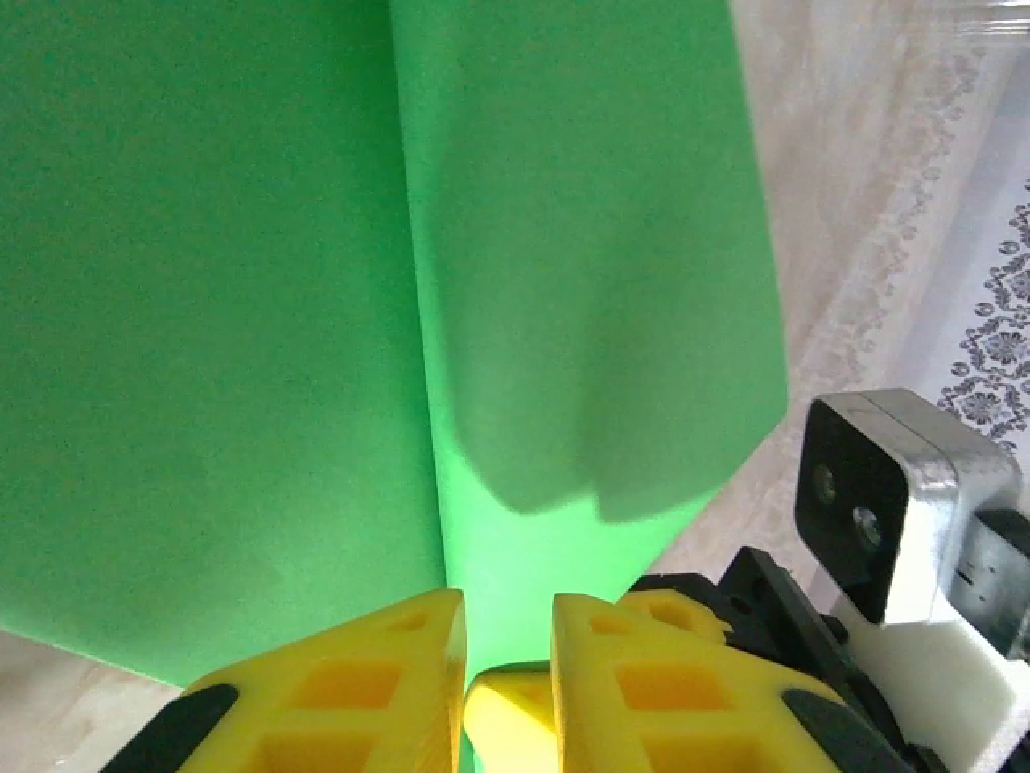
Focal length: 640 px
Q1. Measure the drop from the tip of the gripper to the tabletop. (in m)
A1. 0.035 m

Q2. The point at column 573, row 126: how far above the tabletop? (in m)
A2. 0.020 m

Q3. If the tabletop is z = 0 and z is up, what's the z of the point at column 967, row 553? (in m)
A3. 0.084 m

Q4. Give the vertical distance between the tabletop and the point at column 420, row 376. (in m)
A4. 0.000 m

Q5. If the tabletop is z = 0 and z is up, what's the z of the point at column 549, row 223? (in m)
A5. 0.019 m

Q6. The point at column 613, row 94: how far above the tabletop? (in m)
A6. 0.023 m

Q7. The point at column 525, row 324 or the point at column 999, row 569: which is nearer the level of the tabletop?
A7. the point at column 525, row 324

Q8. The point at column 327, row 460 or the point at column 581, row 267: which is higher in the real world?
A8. the point at column 581, row 267

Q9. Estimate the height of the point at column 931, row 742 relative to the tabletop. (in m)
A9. 0.092 m

